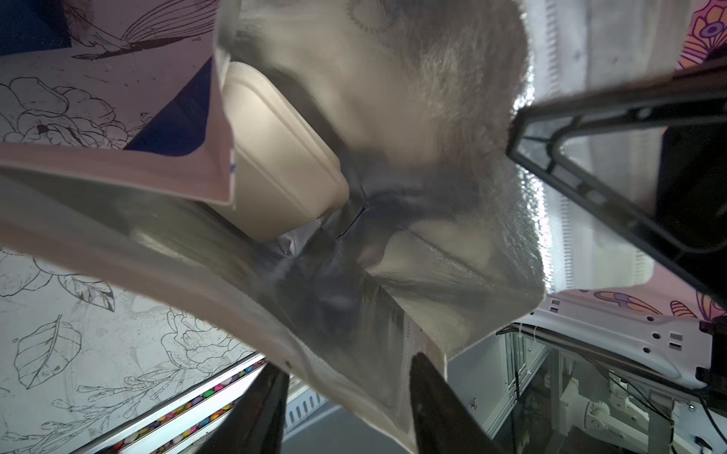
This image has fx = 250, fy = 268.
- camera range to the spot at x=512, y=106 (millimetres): 92
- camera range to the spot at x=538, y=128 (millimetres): 85
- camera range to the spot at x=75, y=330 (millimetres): 240
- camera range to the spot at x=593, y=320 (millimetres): 321
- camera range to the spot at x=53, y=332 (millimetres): 232
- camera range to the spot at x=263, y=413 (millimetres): 63
